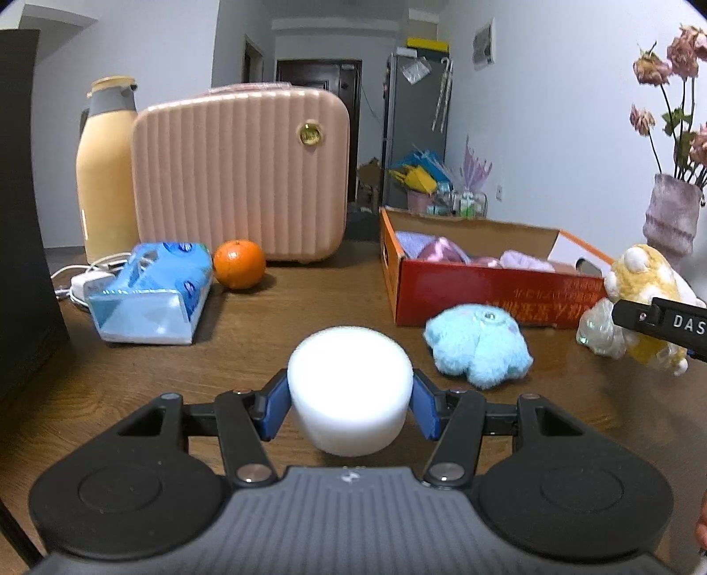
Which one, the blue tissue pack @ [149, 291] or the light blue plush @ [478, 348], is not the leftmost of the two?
the light blue plush
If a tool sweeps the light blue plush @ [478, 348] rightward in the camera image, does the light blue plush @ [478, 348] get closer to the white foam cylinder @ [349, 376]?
no
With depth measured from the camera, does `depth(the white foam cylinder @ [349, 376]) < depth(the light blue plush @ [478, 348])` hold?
yes
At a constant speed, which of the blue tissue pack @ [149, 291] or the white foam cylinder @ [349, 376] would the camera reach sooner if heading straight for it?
the white foam cylinder
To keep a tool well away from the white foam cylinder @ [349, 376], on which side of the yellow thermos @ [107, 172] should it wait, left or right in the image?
left
